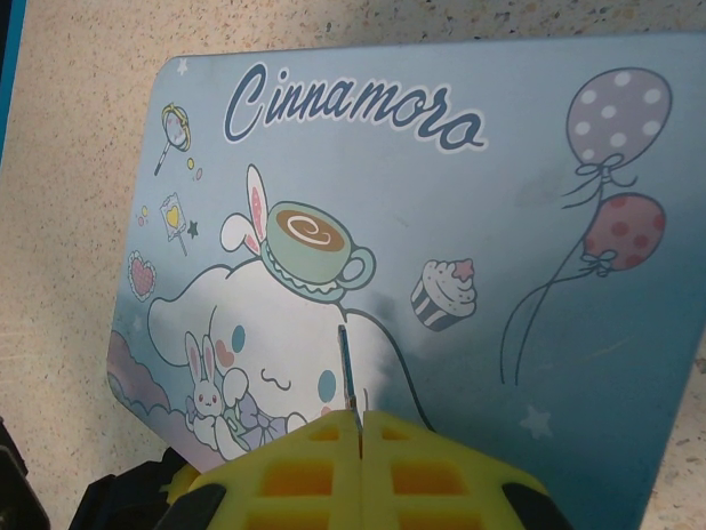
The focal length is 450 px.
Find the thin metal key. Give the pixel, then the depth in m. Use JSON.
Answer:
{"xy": [347, 372], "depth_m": 0.102}

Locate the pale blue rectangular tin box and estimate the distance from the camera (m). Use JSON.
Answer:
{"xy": [503, 254], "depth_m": 0.083}

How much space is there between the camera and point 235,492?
2.42 inches

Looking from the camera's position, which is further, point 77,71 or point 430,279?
point 77,71

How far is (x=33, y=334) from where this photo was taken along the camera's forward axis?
0.407 meters

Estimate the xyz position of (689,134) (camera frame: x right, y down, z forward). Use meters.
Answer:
(0.051, -0.020, 0.067)

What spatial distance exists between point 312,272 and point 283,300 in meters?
0.012

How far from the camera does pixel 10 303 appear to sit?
446mm

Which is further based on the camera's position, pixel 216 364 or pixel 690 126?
pixel 216 364

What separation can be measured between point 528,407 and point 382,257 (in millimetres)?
42

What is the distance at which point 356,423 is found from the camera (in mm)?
84

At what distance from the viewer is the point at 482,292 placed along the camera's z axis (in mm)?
85

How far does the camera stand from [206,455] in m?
0.136

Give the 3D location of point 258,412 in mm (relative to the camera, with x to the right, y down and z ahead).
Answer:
(-26, 40, 122)

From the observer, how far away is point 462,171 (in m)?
0.088

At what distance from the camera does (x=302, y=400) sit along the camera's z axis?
0.112 meters

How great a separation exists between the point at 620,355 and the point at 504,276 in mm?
23

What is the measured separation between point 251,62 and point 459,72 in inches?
2.61

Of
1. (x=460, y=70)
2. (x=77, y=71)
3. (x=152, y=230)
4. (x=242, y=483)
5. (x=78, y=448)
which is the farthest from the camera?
(x=77, y=71)
